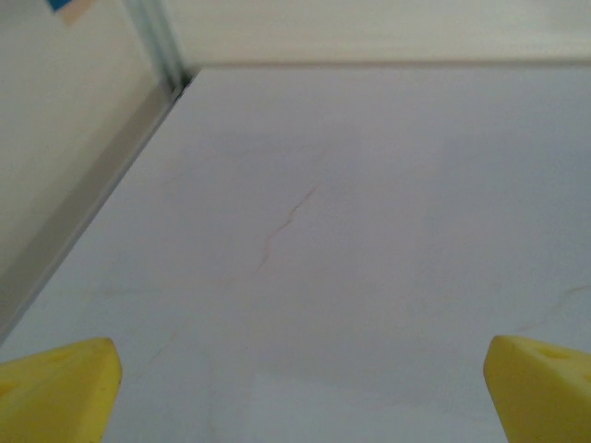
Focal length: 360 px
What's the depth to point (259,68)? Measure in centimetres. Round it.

49 cm

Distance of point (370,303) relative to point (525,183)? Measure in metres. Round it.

0.18 m

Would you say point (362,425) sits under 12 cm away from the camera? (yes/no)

No

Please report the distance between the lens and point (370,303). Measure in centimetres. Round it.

26 cm

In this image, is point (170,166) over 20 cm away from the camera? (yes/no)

Yes

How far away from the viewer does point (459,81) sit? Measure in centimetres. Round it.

41 cm

